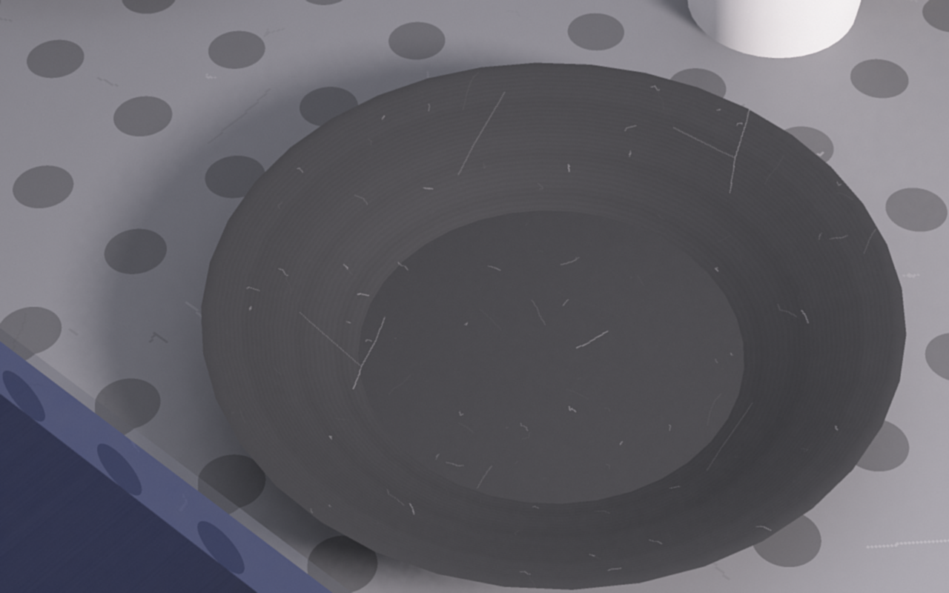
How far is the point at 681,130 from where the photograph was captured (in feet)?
1.84

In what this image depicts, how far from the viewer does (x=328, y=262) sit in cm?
54.1

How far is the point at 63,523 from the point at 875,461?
2.855 ft

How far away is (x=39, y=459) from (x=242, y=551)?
0.77 metres

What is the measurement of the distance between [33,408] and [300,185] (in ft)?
0.29

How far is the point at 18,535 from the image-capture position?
1274 mm

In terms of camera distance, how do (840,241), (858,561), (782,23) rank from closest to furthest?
(858,561), (840,241), (782,23)

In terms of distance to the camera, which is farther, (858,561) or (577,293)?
(577,293)

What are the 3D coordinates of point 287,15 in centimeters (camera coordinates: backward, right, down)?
(-62.0, -5.4, -8.1)

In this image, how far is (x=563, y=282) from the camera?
54.4 centimetres

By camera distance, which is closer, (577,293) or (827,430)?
(827,430)

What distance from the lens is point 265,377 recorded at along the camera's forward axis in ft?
1.67

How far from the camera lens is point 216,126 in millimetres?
589

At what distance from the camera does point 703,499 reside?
490mm

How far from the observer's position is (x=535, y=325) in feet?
1.75

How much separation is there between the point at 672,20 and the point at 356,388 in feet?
0.54

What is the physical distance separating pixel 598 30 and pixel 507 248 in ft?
0.30

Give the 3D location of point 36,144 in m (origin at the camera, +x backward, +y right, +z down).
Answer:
(-0.585, -0.118, -0.041)

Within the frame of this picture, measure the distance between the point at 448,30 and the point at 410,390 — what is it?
0.14 meters

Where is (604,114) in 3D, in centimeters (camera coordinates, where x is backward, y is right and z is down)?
(-56.6, 3.4, -4.8)

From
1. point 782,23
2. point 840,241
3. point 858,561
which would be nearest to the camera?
point 858,561

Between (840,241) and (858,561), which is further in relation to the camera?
(840,241)

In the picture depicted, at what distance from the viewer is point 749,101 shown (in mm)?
594
